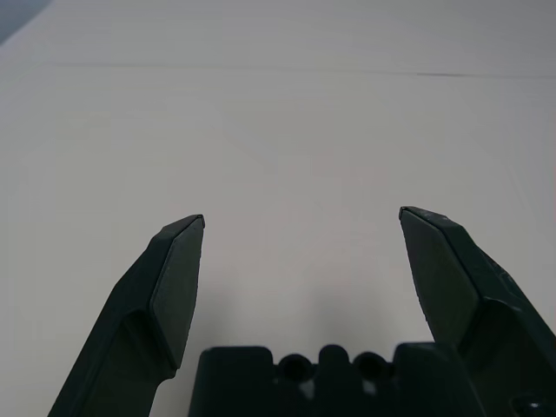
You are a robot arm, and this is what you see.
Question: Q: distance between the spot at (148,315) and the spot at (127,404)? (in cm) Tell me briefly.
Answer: Roughly 1.9 cm in a straight line.

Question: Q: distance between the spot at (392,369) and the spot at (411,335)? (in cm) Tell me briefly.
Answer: Roughly 12.4 cm in a straight line.

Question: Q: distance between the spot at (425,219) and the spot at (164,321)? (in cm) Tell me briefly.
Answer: Roughly 8.0 cm in a straight line.

